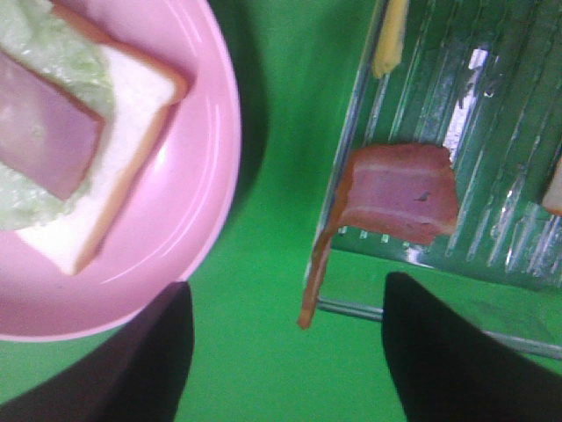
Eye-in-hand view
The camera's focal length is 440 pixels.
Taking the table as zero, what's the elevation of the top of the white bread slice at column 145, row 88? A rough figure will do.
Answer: 0.03 m
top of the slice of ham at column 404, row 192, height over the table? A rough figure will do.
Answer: 0.08 m
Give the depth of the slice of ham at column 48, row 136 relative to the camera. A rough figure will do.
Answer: 0.18 m
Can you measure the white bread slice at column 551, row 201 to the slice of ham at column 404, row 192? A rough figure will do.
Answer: 0.07 m
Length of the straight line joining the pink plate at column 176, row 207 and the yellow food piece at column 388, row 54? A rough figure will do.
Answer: 0.14 m
